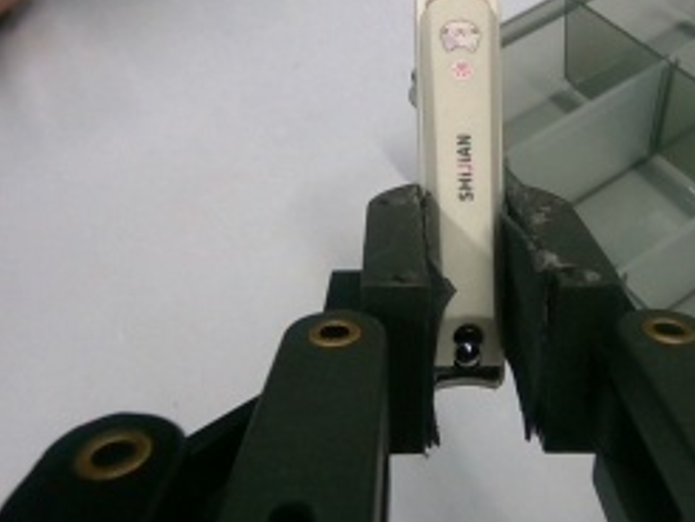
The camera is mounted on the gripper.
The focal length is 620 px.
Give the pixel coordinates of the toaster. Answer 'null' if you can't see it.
null

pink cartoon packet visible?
No.

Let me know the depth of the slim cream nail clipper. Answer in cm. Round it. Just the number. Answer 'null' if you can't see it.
10

